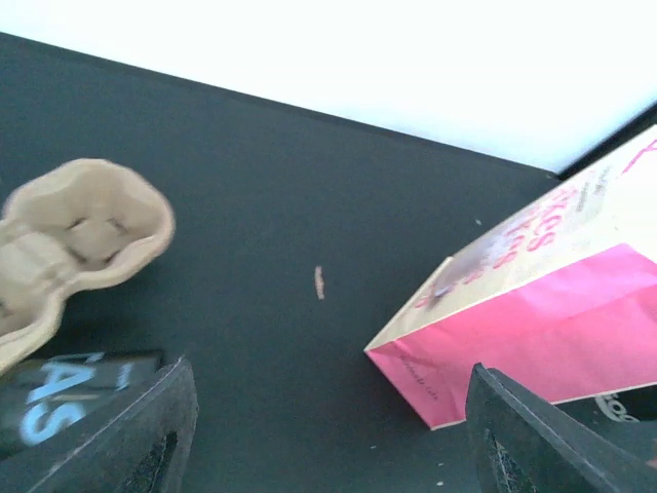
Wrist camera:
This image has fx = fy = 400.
**Question:** What's the depth of point (54, 143) in this frame in m?
**Answer:** 0.405 meters

**Question:** How far is point (105, 224) from me, looking through this camera in m?
**Answer:** 0.359 meters

**Question:** What's the length of the vector from point (566, 138) to point (105, 224) in m?
**Answer:** 0.799 meters

**Question:** Can you tell how far point (207, 242) is from the camera in m?
**Answer:** 0.419 meters

**Question:** Which is closer: point (438, 185), point (299, 347)?
**Answer:** point (299, 347)

**Question:** Along the viewing direction, how far away is point (472, 50) in m?
**Answer:** 0.567 meters

